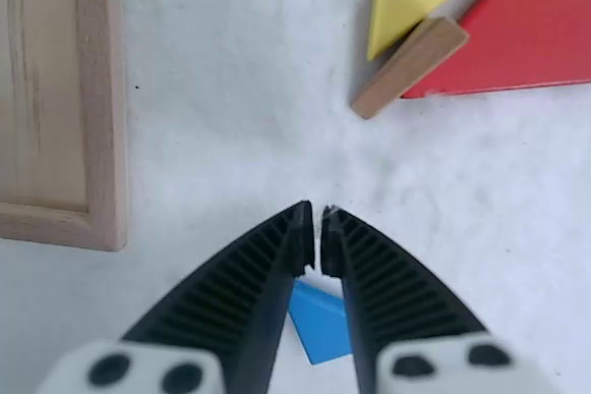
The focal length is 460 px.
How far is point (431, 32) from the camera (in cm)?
11.2
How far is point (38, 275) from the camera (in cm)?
17.5
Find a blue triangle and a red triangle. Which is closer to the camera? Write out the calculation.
Blue triangle: pixel (317, 313), depth ≈ 16.4 cm
Red triangle: pixel (564, 17), depth ≈ 13.1 cm
Depths: 13.1 < 16.4
Closer: red triangle
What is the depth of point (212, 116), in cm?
15.2
